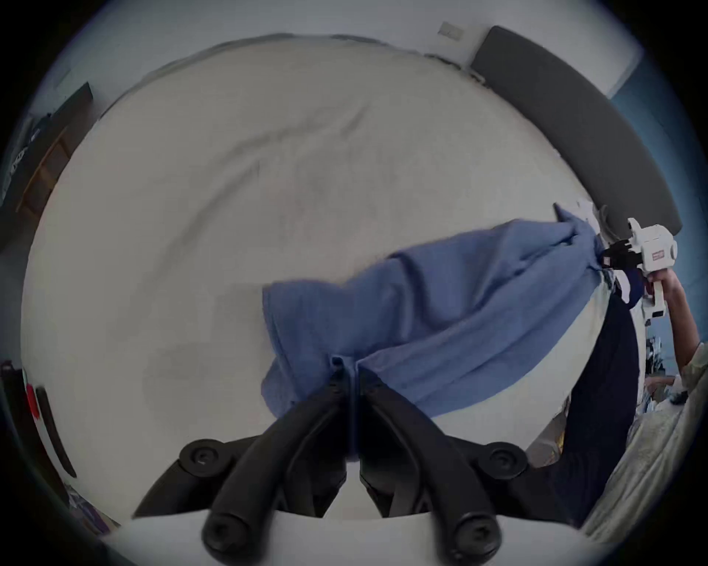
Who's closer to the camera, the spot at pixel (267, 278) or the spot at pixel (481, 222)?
The spot at pixel (267, 278) is nearer.

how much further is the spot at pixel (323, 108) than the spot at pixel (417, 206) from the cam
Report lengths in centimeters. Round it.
Approximately 3cm.

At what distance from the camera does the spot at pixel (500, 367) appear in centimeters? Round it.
Roughly 17cm from the viewpoint.

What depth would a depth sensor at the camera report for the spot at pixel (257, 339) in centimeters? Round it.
It's about 13cm away.

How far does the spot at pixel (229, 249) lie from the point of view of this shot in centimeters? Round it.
It's roughly 14cm from the lens.

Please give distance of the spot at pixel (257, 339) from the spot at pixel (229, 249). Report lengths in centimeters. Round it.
They're about 7cm apart.

